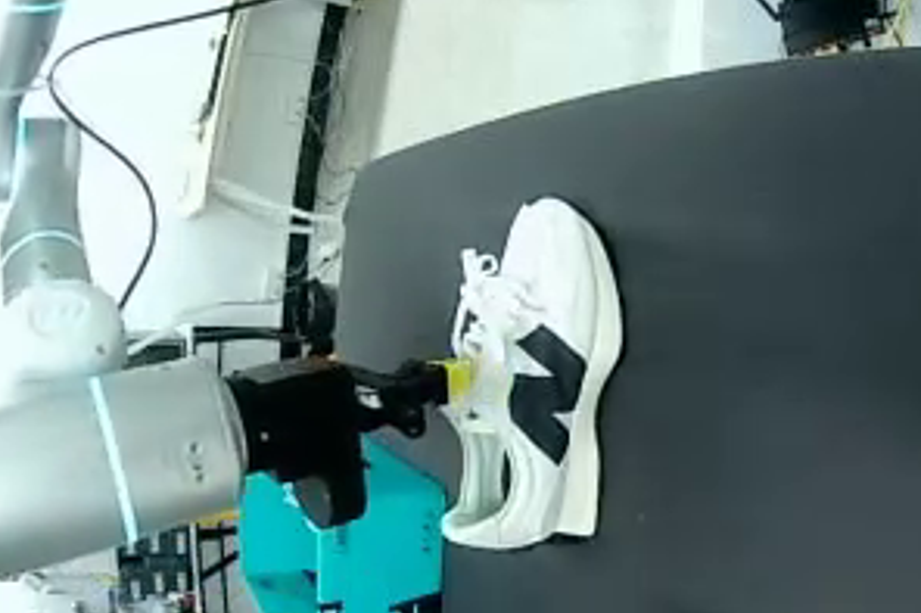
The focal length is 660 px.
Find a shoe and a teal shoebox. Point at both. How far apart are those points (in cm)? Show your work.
Shoe: at (542, 309), depth ≈ 50.0 cm
Teal shoebox: at (365, 583), depth ≈ 68.7 cm
Gap in the image plane ≈ 33.6 cm
Depth gap = 68.7 - 50.0 = 18.7 cm
Distance = √(gap in the image plane² + depth gap²) = √(33.6² + 18.7²) = 38.5 cm
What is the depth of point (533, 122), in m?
0.60
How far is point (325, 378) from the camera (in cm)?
38.9
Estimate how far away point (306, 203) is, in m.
3.38
